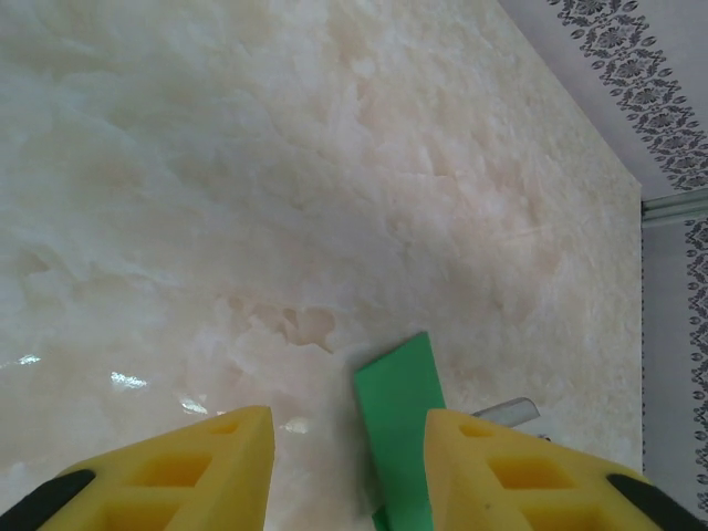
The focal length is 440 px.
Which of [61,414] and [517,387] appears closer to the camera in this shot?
[61,414]

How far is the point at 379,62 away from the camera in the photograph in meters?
0.35

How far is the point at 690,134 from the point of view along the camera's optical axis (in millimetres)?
639

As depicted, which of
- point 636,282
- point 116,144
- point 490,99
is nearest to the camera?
point 116,144

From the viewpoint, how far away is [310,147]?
0.962 feet

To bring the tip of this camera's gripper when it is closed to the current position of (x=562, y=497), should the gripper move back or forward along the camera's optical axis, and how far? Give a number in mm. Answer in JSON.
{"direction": "back", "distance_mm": 35}

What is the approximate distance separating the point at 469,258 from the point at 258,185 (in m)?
0.21

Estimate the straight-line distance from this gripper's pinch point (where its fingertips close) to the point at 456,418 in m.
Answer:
0.02

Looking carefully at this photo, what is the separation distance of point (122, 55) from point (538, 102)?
47.0 cm

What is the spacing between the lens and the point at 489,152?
0.44 metres

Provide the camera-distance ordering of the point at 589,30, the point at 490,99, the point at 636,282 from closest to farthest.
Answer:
1. the point at 490,99
2. the point at 589,30
3. the point at 636,282

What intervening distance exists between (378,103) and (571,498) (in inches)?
12.85

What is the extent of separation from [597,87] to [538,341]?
0.38 meters

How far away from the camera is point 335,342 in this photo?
28.7 cm

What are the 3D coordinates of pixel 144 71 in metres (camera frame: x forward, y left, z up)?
(0.229, 0.107, 0.105)

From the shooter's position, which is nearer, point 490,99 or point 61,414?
point 61,414

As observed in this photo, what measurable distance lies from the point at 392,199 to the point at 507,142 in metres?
0.20

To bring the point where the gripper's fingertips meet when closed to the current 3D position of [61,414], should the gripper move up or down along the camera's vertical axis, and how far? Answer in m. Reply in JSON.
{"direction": "down", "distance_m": 0.029}

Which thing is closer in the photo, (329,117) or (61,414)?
(61,414)

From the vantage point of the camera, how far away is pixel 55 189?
197 mm

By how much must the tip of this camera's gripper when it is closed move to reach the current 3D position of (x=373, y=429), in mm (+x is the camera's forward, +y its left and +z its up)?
(195, -17, -72)

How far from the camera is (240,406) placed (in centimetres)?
24.1

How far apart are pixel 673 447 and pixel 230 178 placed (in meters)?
0.75

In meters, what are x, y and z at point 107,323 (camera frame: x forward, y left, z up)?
(0.204, 0.113, -0.026)

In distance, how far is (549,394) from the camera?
0.46m

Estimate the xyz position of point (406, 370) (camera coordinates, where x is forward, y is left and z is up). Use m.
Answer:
(0.318, -0.044, -0.074)

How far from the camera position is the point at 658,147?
67.0 centimetres
